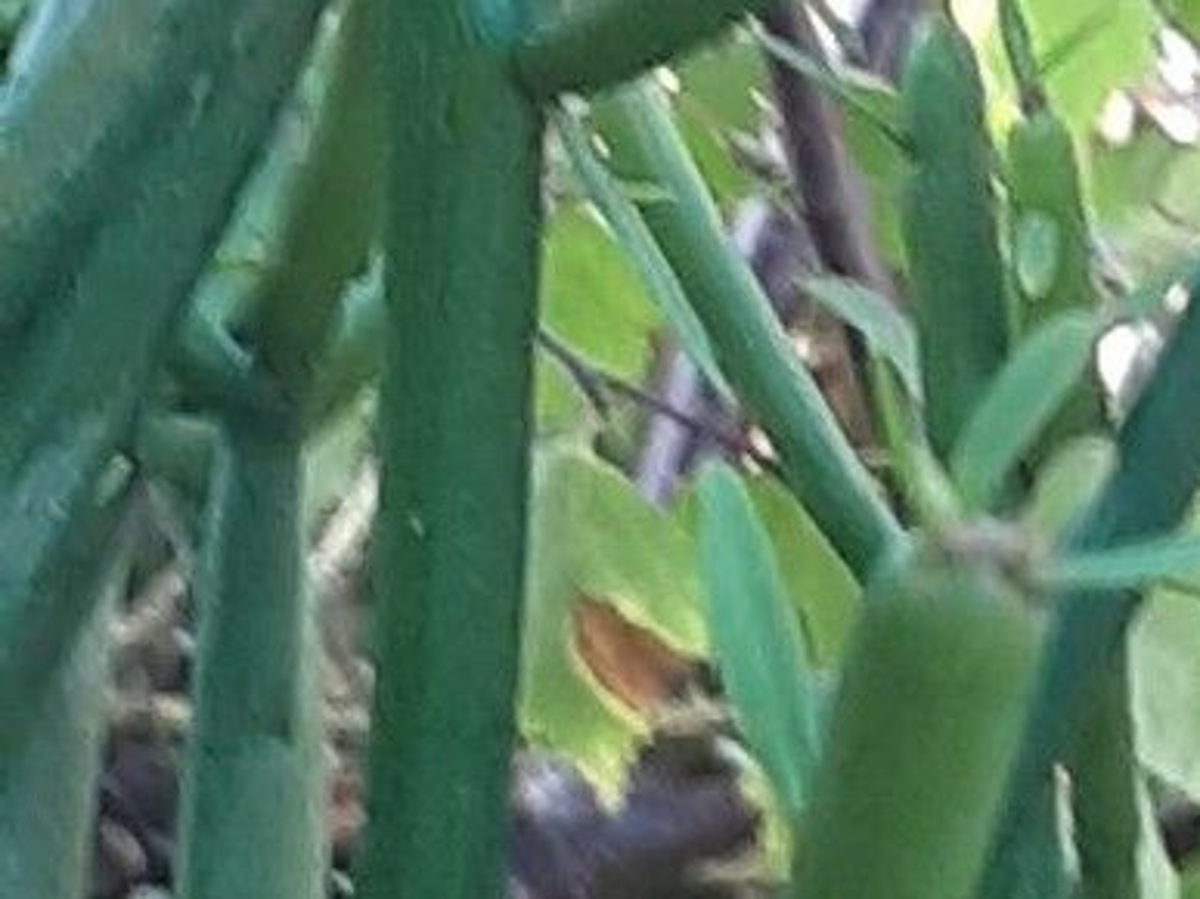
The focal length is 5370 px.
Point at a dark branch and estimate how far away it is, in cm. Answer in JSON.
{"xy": [823, 159], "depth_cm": 65.3}
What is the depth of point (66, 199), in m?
0.423
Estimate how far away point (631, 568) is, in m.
0.701
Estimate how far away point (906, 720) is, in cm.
36.6
